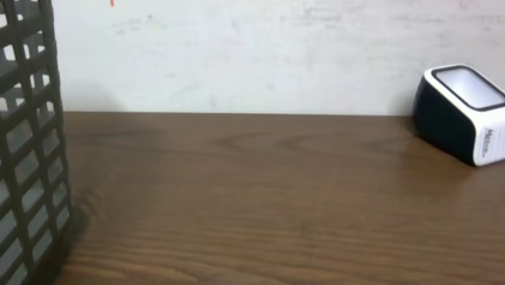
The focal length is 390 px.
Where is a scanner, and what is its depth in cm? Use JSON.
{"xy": [472, 114], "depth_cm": 44.4}
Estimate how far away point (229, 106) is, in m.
0.613
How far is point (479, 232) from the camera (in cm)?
36.9
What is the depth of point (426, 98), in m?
0.498
